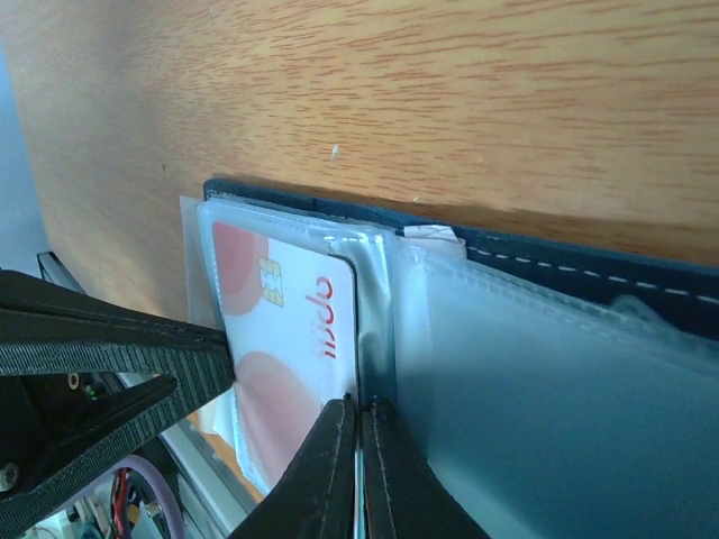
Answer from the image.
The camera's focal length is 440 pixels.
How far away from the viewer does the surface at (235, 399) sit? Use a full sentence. The surface at (235, 399) is at a depth of 13.9 centimetres.
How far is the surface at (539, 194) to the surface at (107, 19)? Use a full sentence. A string stretched from the surface at (539, 194) to the surface at (107, 19) would measure 19.5 centimetres.
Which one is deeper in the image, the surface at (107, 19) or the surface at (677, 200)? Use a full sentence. Measured from the camera, the farther of the surface at (677, 200) and the surface at (107, 19) is the surface at (107, 19).
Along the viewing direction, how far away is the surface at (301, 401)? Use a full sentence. The surface at (301, 401) has a depth from the camera of 10.6 centimetres.
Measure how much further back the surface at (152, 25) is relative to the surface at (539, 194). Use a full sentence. The distance from the camera to the surface at (152, 25) exceeds that to the surface at (539, 194) by 8.4 centimetres.
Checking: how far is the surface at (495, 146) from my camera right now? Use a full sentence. In camera coordinates, the surface at (495, 146) has a depth of 6.6 centimetres.
